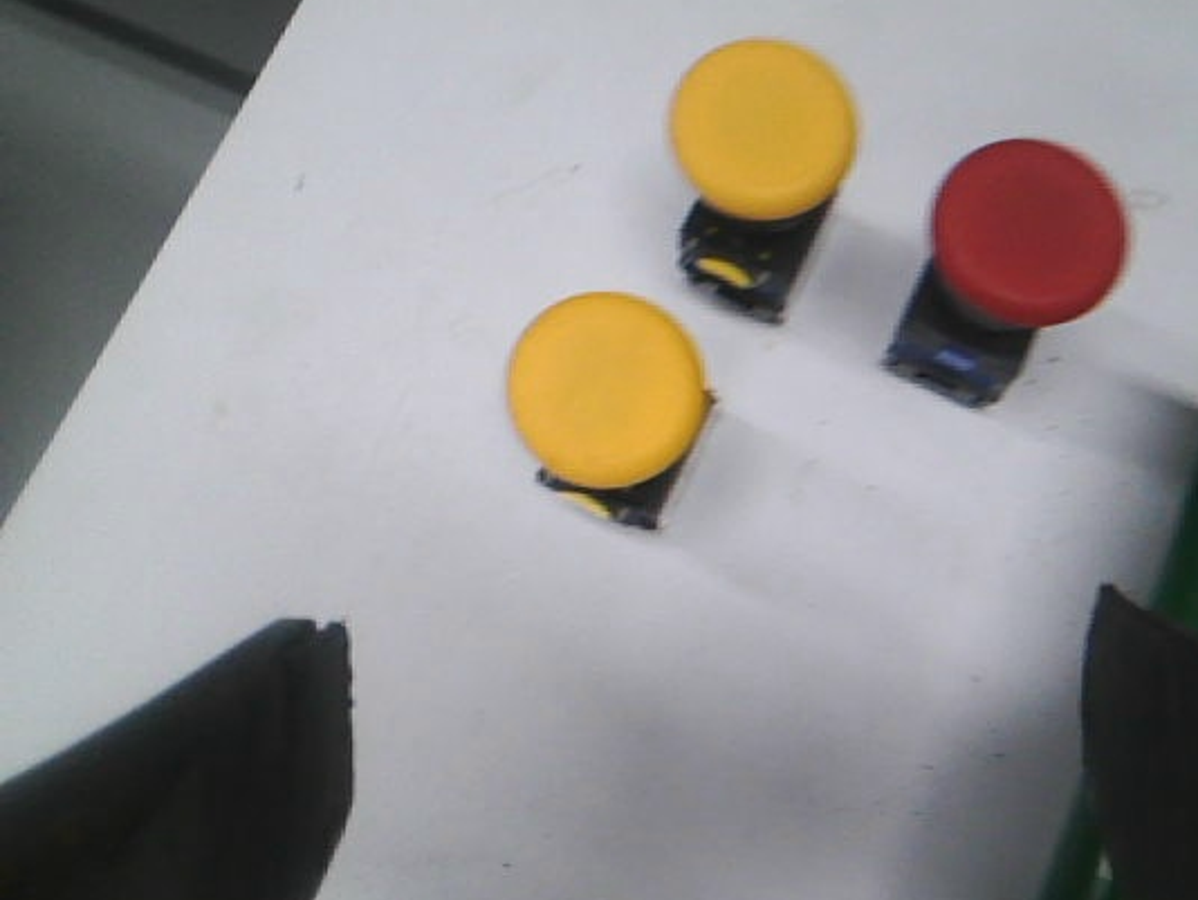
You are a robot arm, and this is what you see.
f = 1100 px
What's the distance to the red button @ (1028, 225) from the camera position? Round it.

Approximately 8 in.

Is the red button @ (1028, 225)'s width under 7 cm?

yes

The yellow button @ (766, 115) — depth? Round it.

I'd say 9 in.

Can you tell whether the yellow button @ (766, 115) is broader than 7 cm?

no

